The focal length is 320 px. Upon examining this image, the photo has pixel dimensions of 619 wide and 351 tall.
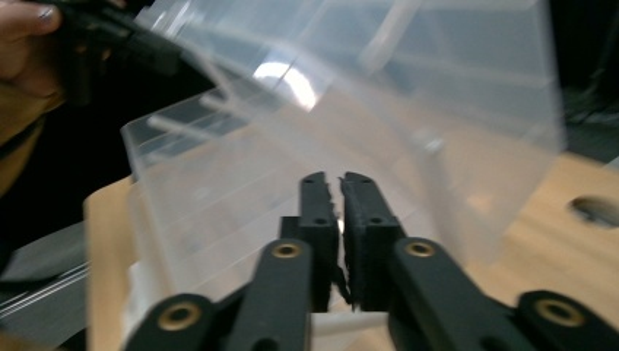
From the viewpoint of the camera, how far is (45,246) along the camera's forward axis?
1466 millimetres

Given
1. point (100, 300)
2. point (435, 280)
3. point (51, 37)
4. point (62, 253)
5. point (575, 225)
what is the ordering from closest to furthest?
point (435, 280), point (51, 37), point (575, 225), point (100, 300), point (62, 253)

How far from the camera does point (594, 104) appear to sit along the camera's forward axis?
5.451ft

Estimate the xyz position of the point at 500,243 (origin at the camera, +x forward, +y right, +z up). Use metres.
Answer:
(0.336, 0.203, -0.072)

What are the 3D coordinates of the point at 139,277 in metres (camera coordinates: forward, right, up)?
(0.263, -0.141, -0.085)

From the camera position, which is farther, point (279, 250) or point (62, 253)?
point (62, 253)

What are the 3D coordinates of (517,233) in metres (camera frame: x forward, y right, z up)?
(0.343, 0.227, -0.063)

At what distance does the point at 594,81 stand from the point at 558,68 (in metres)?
0.186

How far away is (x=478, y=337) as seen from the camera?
48 millimetres

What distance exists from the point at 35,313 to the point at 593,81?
278.3cm

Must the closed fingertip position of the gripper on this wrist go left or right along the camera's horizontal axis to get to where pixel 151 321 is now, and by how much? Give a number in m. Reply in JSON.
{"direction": "left", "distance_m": 0.036}

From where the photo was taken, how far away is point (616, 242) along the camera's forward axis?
1.031 feet

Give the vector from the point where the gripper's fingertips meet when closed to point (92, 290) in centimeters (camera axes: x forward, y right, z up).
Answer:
(27.2, -27.3, -13.4)

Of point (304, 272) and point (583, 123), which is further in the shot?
point (583, 123)

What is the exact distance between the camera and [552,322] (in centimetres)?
5.3

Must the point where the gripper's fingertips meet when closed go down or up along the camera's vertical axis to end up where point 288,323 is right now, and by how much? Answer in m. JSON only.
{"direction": "down", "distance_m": 0.018}

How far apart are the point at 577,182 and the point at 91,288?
612mm

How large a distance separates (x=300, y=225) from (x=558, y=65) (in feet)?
7.594

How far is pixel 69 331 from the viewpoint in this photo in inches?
41.96

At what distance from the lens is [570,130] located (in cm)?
152.2

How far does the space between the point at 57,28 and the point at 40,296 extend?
1376mm

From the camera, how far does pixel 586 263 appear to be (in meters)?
0.301

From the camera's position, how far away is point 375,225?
7.8 cm

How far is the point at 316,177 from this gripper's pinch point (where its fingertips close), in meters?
0.014

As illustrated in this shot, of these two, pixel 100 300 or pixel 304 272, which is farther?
pixel 100 300

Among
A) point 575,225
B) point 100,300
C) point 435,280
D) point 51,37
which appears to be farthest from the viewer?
point 100,300
